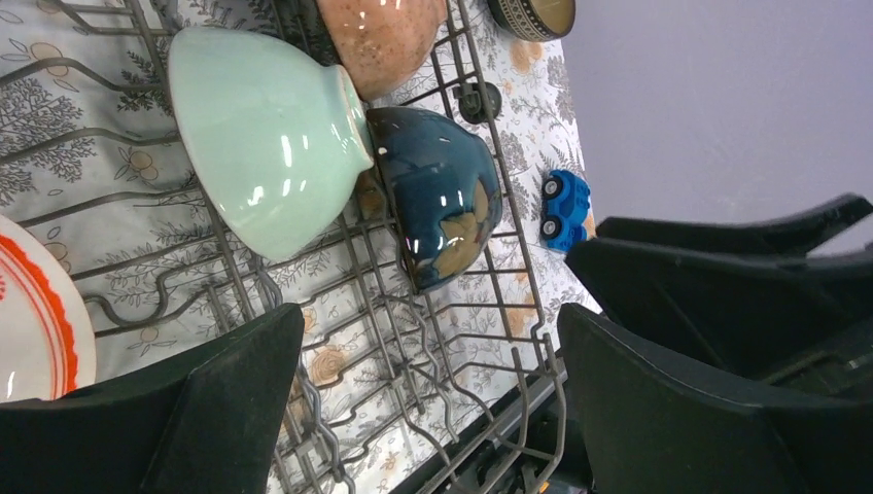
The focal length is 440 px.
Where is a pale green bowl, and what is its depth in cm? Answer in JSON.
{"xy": [268, 108], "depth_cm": 18.7}
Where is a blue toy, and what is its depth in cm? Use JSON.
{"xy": [562, 232], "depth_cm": 50.3}
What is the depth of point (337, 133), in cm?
20.6
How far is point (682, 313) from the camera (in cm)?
17.0
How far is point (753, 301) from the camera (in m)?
0.156
